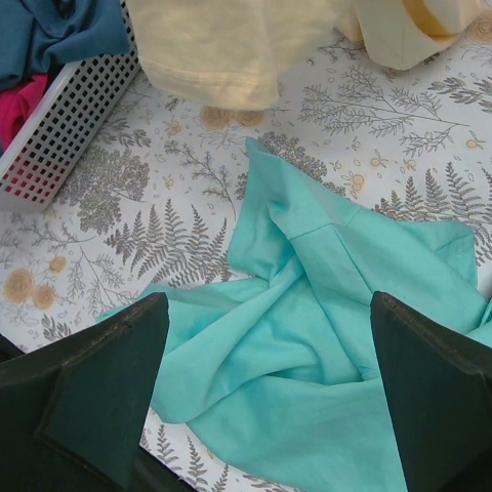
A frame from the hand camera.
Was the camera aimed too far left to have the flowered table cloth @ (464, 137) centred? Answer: yes
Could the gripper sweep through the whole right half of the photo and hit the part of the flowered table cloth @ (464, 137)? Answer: yes
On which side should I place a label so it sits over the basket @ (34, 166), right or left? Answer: left
